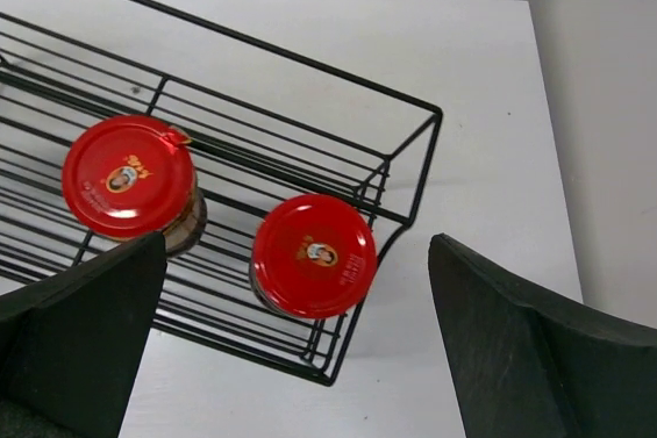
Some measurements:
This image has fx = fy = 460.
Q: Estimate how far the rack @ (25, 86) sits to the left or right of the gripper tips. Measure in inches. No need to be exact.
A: 7 in left, approximately.
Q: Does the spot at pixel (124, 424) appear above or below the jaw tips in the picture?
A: In the picture, the spot at pixel (124, 424) is below the jaw tips.
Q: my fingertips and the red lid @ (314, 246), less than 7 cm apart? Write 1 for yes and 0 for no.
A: 0
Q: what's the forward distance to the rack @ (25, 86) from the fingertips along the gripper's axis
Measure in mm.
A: The rack @ (25, 86): 140 mm.
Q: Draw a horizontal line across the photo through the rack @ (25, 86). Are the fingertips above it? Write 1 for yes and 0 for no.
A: 0.
